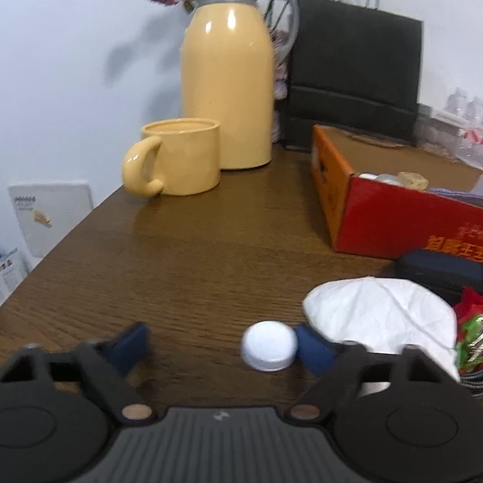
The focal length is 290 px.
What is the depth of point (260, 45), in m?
0.31
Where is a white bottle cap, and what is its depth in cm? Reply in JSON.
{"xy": [269, 350], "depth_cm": 14.3}
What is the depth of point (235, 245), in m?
0.25
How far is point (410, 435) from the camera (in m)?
0.04
